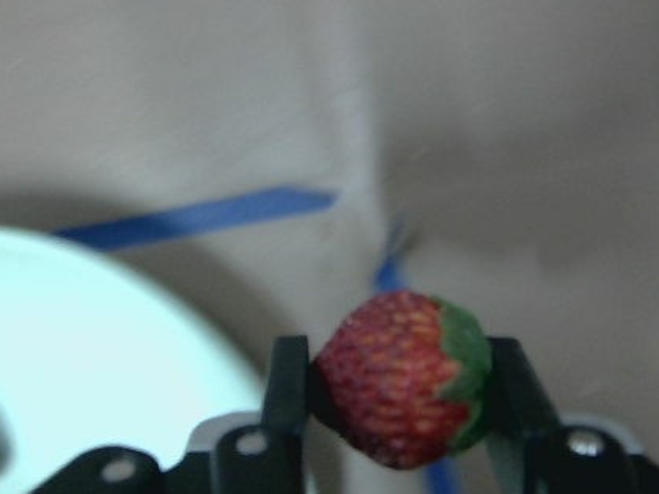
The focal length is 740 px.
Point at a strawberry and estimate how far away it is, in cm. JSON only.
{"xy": [404, 379], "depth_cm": 13.2}
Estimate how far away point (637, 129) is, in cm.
20.7
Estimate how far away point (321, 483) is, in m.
0.236
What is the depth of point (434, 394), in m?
0.132
